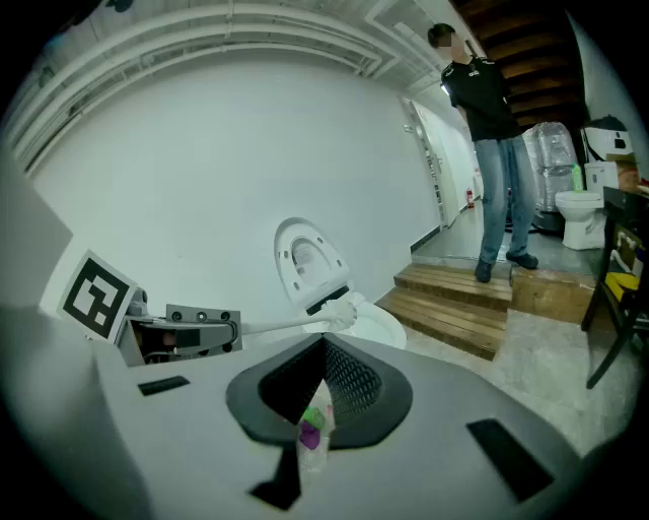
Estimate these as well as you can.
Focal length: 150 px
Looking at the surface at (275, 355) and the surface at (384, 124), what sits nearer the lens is the surface at (275, 355).
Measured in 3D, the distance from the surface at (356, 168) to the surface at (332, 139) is 12.2 inches.
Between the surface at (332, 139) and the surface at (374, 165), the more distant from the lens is the surface at (374, 165).
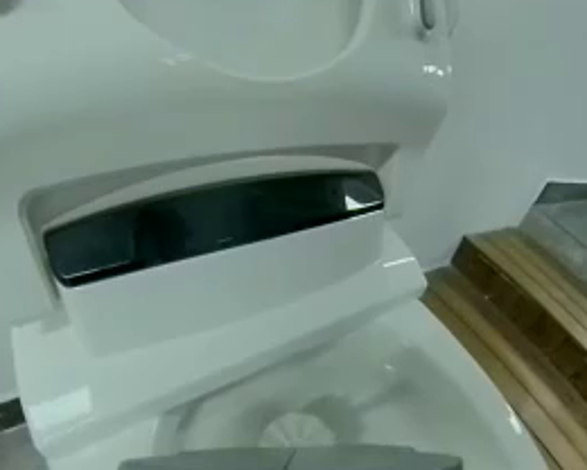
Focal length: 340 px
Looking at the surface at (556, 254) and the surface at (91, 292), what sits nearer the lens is the surface at (91, 292).
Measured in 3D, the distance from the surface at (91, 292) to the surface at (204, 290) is 3.1 inches.
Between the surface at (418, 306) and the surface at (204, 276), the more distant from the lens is the surface at (418, 306).
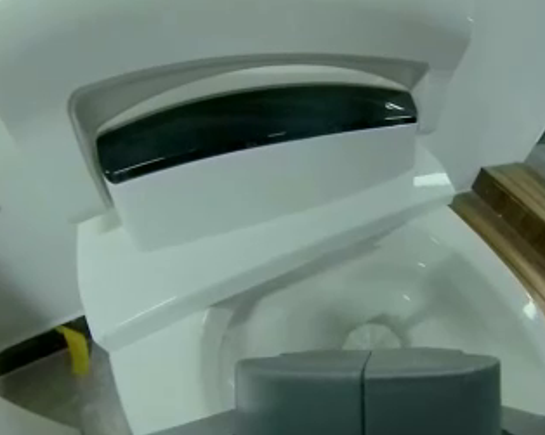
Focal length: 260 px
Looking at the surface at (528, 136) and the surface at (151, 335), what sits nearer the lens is the surface at (151, 335).
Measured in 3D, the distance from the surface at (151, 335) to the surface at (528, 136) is 49.7 inches.
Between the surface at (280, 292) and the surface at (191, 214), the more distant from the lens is the surface at (280, 292).
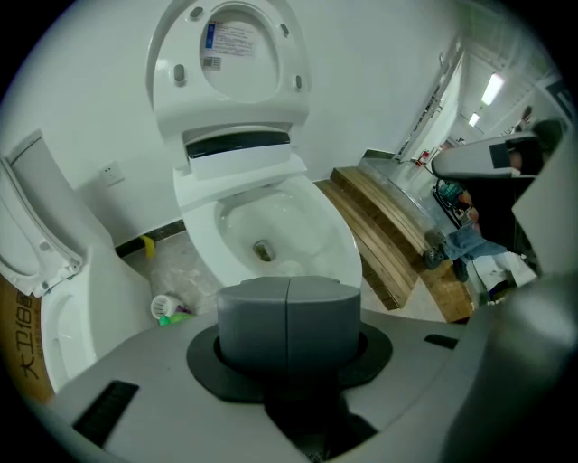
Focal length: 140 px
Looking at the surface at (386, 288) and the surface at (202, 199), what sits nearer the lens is the surface at (202, 199).
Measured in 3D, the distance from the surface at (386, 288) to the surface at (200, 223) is 34.6 inches.
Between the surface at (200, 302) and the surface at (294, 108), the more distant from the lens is the surface at (200, 302).
